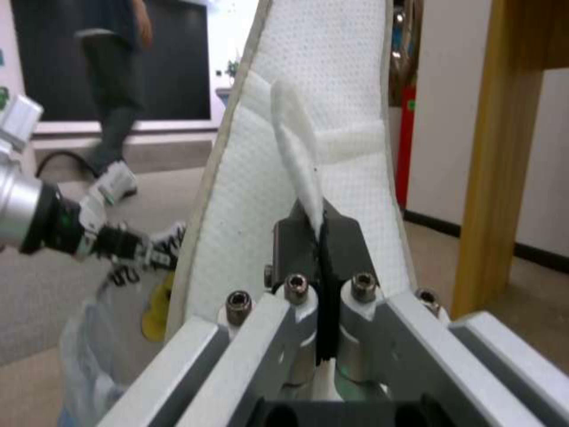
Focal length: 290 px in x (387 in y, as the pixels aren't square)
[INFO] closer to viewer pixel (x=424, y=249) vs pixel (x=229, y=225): pixel (x=229, y=225)
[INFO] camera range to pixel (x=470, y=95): 129.1 cm
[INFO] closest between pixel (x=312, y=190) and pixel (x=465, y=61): pixel (x=312, y=190)
